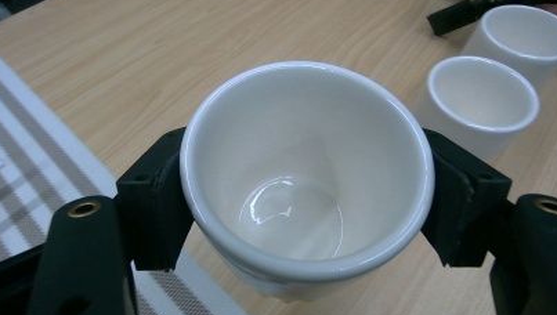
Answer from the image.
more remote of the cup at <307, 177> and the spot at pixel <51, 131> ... The spot at pixel <51, 131>
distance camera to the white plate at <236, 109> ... Can't see any white plate
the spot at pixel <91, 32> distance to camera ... 34 centimetres
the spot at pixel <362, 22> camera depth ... 33 centimetres
